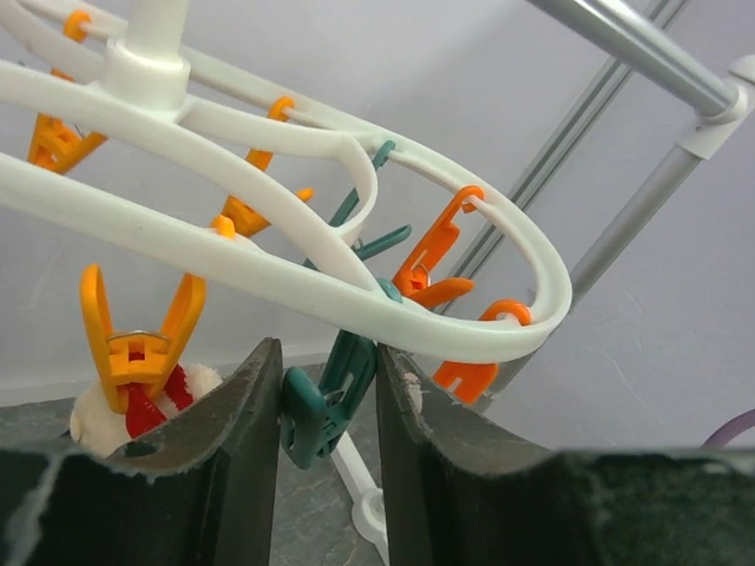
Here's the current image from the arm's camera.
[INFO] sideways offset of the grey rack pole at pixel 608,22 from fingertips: 12 cm right.
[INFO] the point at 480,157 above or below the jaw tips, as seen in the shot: Above.
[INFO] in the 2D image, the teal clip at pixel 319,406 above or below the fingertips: Below.
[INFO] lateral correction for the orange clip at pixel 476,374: 4 cm right.
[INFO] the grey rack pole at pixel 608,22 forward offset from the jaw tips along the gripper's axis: 14 cm.
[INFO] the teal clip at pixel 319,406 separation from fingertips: 2 cm.
